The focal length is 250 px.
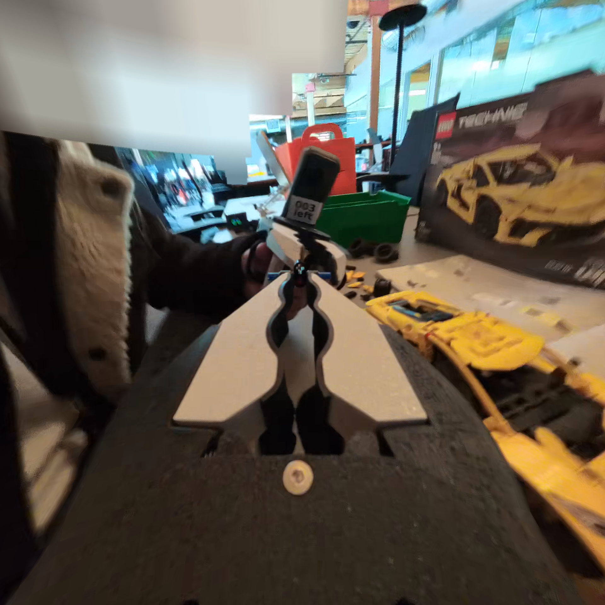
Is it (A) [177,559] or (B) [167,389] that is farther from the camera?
(B) [167,389]

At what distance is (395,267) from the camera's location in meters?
0.507

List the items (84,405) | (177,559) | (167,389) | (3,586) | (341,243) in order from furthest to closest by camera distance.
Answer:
(341,243) → (84,405) → (3,586) → (167,389) → (177,559)

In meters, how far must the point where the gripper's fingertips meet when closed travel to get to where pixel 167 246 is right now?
0.336

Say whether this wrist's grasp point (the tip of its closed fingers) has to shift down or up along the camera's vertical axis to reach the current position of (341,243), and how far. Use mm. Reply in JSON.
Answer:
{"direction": "up", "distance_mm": 131}

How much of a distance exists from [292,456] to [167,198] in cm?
473.5

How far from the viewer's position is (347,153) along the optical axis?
106.1 centimetres

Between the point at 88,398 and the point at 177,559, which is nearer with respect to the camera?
the point at 177,559

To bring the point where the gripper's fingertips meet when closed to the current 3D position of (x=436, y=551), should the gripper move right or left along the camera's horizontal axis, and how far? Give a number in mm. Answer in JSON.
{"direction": "right", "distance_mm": 22}

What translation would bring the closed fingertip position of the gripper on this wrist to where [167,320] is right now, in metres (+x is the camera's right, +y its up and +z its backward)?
(-0.190, -0.040, -0.208)

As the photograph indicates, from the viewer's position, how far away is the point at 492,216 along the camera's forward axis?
0.464 m

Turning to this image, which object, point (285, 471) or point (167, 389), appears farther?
point (167, 389)

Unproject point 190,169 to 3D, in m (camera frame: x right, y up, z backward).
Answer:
(-1.810, 2.157, -4.113)

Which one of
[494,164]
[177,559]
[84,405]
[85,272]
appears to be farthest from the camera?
[494,164]

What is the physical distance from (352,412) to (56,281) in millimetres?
250

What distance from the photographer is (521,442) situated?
147 mm

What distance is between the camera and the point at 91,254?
0.689 ft

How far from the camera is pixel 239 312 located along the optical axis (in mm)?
103

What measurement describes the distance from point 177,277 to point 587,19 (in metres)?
5.717

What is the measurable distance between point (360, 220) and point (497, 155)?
0.264 m

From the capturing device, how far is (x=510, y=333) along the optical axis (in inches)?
7.83

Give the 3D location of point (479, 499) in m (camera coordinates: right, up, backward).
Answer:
(0.035, -0.039, -0.050)

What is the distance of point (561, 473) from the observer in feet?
0.427

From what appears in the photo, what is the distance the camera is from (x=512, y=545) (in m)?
0.044

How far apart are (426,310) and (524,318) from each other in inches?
5.12

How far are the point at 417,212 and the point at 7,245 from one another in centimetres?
101.0

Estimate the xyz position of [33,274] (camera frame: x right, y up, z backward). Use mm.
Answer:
(-204, 21, -192)
